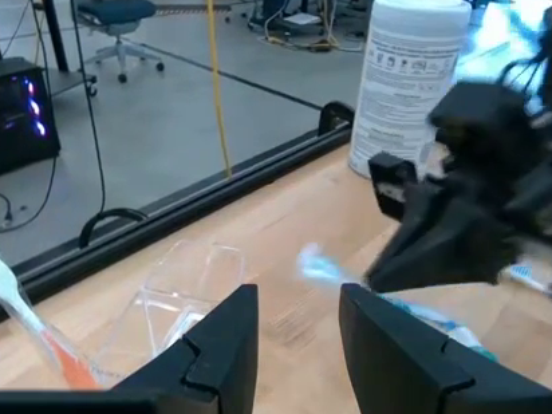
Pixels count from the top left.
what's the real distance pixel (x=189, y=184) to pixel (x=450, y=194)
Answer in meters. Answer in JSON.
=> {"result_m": 1.93}
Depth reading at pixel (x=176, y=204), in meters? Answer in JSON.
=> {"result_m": 0.48}
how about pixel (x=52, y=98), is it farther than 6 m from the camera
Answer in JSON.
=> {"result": false}
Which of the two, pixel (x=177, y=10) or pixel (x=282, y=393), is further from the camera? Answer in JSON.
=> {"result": "pixel (x=177, y=10)"}
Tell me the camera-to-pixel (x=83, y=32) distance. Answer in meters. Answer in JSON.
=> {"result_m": 3.77}
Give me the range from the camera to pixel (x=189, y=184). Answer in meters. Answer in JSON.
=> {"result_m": 2.13}
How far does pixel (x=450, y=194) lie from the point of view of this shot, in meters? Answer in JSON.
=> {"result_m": 0.28}
